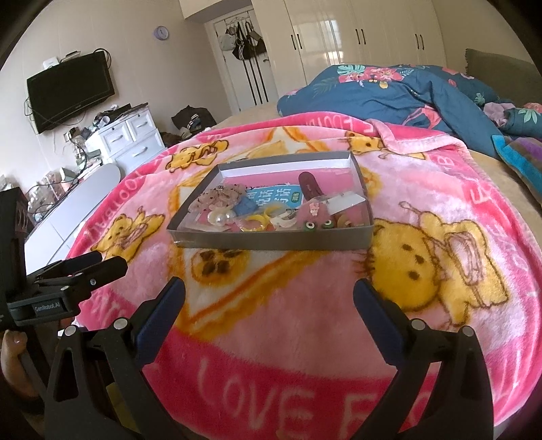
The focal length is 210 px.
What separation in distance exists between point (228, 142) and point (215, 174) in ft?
0.904

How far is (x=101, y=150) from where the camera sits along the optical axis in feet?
3.333

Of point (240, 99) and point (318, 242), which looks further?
point (240, 99)

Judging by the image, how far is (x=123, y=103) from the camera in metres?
1.318

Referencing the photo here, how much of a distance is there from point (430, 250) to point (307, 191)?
0.733ft

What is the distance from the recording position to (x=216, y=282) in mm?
247

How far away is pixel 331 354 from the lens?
0.153m

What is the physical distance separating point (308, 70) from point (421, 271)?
8.861 feet

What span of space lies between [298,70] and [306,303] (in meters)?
2.743

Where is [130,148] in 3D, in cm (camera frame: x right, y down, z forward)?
(-103.4, -55.2, 122.1)

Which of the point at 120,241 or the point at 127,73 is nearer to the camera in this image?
the point at 120,241

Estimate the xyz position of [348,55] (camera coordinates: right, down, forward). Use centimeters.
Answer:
(94.3, -200.5, 175.8)

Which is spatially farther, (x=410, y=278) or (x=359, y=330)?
(x=410, y=278)

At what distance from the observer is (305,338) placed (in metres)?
0.172

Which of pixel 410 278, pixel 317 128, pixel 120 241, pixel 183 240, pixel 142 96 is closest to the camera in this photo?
pixel 410 278

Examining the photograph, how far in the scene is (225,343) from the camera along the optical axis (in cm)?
18.3

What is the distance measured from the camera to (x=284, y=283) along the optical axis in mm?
229

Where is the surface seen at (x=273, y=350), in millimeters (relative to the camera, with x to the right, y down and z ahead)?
(4, 120, 169)

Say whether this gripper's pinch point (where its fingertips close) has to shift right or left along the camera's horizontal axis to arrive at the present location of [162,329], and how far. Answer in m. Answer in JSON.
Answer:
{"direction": "left", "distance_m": 0.050}

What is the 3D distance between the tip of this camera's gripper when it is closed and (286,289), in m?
0.101

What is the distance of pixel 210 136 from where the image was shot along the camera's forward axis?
75.8 cm

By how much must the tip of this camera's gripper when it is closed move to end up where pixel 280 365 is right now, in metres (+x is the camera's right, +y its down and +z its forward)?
(0.009, 0.092, 0.026)

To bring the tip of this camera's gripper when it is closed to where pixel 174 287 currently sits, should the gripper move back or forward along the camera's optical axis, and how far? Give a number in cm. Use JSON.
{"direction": "back", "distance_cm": 3.4}

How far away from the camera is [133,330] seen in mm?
61

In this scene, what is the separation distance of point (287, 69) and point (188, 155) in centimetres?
228.0

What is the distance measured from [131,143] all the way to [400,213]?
1.659 m

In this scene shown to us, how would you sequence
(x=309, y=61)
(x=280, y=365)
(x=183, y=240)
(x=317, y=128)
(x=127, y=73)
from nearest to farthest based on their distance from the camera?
(x=280, y=365)
(x=183, y=240)
(x=317, y=128)
(x=127, y=73)
(x=309, y=61)
